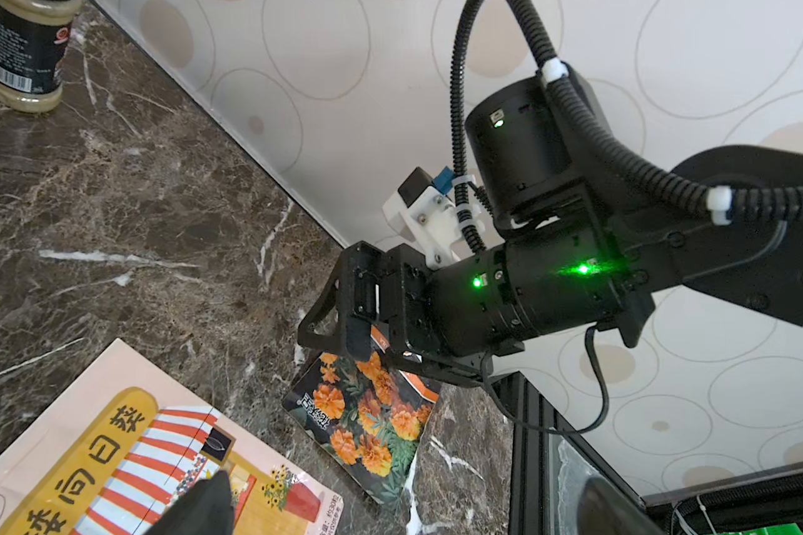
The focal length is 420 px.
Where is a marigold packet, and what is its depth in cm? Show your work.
Location: (361, 405)
Edges: (314, 361), (416, 449)
Apparent span = sqrt((416 - 314)^2 + (449 - 361)^2) = 135 px
True span: about 11.1 cm
Depth = focal length * true span / apparent span = 420 * 11.1 / 135 = 34.5 cm
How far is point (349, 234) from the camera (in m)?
0.486
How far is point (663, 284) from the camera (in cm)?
18.1
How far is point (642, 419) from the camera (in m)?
0.513
